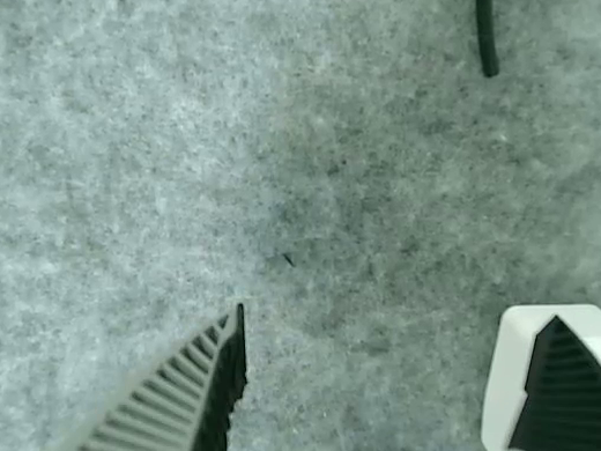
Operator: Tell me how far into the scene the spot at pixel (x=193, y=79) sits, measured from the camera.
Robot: 0.132 m
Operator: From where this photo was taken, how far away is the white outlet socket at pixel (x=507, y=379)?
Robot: 0.143 m
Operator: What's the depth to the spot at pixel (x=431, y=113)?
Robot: 0.140 m
